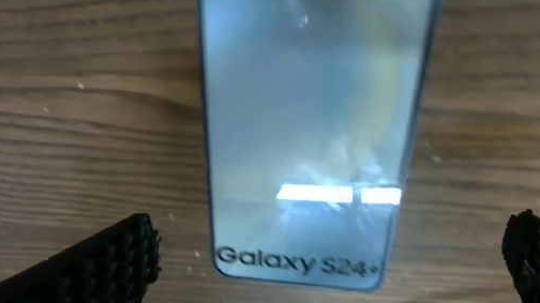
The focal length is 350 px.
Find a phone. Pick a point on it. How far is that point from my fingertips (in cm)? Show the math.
Where the fingertips would meet: at (319, 234), depth ≈ 9.5 cm
Phone: at (313, 101), depth ≈ 11.9 cm
Ahead = object depth − fingertip depth = 11.9 − 9.5 = 2.4 cm
Right of the fingertips ≈ -0.2 cm
Down from the fingertips ≈ -3.7 cm
Straight-line distance = √(ahead² + right² + down²) = √(2.4² + (-0.2)² + (-3.7)²) = 4.4 cm
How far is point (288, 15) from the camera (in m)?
0.109
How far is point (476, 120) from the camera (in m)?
0.130
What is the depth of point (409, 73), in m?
0.115
